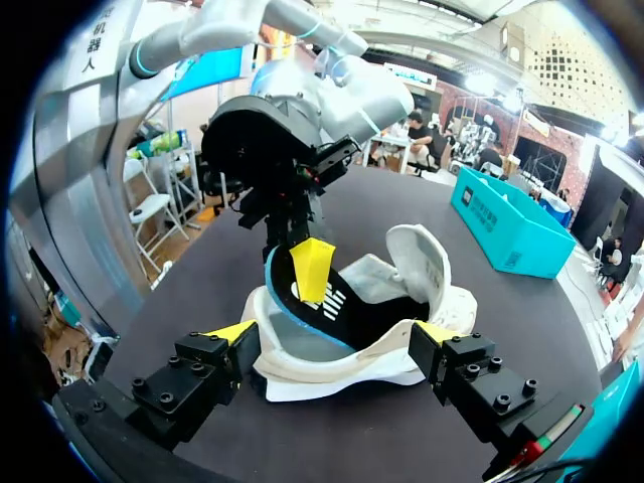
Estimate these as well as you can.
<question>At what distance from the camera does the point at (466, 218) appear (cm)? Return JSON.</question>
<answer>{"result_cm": 54.3}</answer>
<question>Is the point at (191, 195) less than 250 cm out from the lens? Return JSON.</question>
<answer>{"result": true}</answer>
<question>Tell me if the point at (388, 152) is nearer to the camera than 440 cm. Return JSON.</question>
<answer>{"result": true}</answer>
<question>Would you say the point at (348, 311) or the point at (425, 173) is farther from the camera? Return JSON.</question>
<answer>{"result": "point at (425, 173)"}</answer>
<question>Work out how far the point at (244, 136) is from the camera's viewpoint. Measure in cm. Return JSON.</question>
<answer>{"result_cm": 13.0}</answer>
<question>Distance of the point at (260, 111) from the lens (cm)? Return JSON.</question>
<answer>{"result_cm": 11.8}</answer>
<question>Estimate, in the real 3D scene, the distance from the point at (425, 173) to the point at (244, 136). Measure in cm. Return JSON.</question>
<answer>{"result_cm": 327.0}</answer>
